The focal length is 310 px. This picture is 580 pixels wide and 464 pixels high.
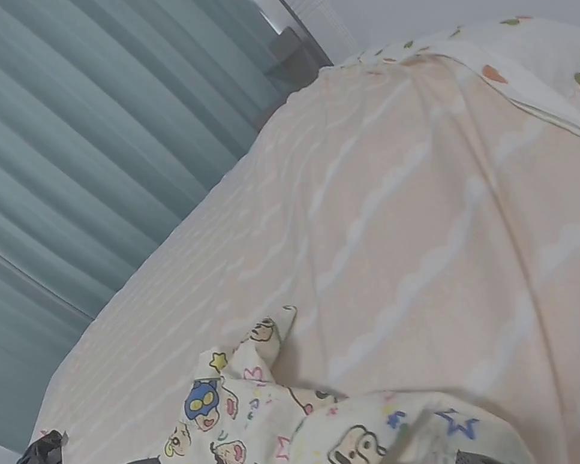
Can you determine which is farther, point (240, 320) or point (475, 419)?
point (240, 320)

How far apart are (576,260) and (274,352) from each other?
0.247m

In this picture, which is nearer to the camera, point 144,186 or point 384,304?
point 384,304

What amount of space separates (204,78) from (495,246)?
1.489 metres

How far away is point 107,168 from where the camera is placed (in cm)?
135.7

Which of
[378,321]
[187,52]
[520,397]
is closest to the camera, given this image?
[520,397]

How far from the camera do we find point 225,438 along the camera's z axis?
23.6 centimetres

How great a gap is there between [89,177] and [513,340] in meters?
1.636

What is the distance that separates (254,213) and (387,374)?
17.15 inches

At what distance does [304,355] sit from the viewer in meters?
0.268

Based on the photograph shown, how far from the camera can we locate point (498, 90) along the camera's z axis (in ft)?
0.724

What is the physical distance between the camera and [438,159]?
23.5cm

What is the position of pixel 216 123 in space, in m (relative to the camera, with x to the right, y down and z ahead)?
(-0.339, -0.515, 1.455)

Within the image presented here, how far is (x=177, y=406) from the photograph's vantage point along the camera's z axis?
0.359 meters

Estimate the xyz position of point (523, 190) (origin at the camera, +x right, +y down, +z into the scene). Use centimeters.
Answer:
(15.4, -3.5, 18.0)

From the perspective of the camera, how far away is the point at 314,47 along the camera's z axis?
1.105m

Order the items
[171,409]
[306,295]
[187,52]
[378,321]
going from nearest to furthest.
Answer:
[378,321] < [306,295] < [171,409] < [187,52]

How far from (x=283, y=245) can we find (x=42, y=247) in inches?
60.86

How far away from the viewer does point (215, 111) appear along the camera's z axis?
143.5 centimetres

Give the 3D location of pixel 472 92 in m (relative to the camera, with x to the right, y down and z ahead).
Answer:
(0.149, -0.124, 0.235)

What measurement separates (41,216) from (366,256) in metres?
1.657

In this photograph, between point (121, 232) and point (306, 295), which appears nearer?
point (306, 295)

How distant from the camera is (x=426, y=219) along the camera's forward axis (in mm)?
223
